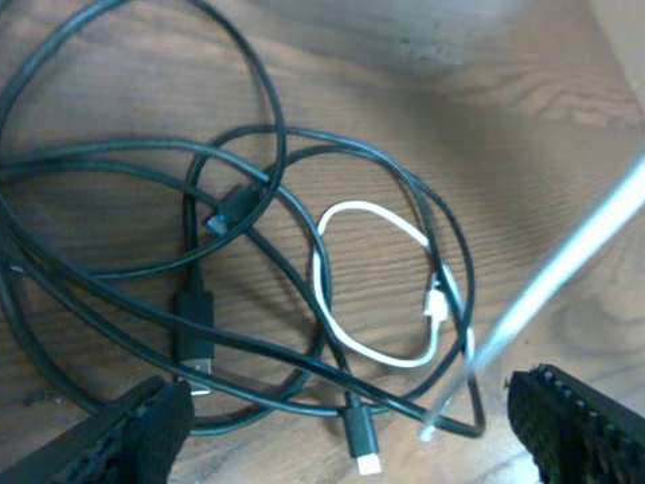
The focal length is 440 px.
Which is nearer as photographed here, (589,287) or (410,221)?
(410,221)

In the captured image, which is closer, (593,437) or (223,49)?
(593,437)

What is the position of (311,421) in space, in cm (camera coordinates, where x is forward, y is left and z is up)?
(19.2, 0.5, -7.9)

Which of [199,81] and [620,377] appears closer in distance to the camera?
[199,81]

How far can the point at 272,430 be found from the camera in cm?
18.2

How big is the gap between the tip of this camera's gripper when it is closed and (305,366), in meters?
0.089

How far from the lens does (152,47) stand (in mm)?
213

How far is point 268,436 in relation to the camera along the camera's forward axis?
7.10 inches

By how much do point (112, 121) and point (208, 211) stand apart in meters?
0.054

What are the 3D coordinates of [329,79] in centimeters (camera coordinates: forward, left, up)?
(27.4, -0.5, 10.2)

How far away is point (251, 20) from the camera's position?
25.5cm

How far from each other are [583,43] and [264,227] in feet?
2.023

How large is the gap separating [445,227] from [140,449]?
9.52 inches

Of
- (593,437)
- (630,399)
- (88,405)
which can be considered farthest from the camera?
(630,399)

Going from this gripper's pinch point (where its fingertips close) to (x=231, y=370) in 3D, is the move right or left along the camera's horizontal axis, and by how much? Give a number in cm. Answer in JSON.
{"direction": "left", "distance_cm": 4.2}

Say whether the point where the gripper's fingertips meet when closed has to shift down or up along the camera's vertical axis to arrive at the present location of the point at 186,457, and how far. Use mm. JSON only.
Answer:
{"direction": "down", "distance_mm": 45}

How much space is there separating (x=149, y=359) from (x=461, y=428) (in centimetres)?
16.4

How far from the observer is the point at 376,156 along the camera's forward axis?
26.5 cm

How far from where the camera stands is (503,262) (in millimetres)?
311

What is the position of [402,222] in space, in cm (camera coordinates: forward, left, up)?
(26.4, -4.9, 1.2)

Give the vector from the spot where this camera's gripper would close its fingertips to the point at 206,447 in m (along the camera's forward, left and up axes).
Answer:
(0.072, 0.049, -0.044)

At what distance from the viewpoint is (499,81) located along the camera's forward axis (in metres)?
0.404

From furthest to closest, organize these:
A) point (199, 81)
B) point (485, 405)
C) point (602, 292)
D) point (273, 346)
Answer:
1. point (602, 292)
2. point (485, 405)
3. point (199, 81)
4. point (273, 346)

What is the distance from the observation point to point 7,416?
14.0 cm

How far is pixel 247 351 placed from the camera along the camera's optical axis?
178 mm

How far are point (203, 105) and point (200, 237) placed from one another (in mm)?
69

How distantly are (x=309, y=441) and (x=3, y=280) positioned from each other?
0.427 feet
